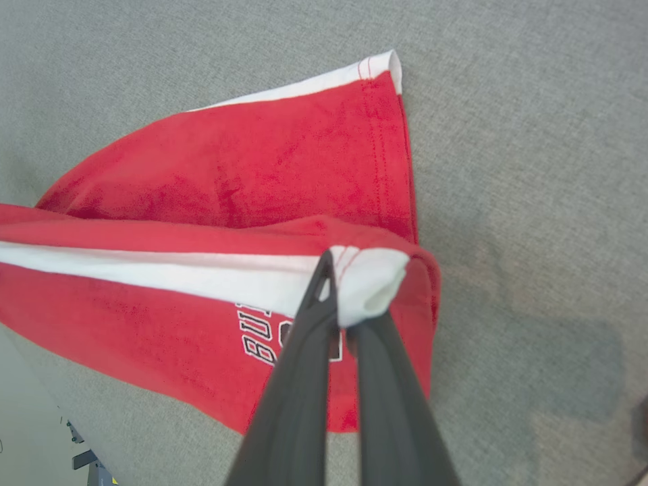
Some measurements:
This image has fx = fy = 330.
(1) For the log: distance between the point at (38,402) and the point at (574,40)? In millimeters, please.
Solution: About 465 mm
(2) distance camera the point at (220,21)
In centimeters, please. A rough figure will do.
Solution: About 22 cm
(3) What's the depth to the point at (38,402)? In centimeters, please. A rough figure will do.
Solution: About 29 cm
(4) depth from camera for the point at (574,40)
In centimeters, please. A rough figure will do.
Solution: About 16 cm
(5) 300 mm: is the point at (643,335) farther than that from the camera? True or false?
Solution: False
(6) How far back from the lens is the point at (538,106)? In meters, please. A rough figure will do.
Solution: About 0.16 m
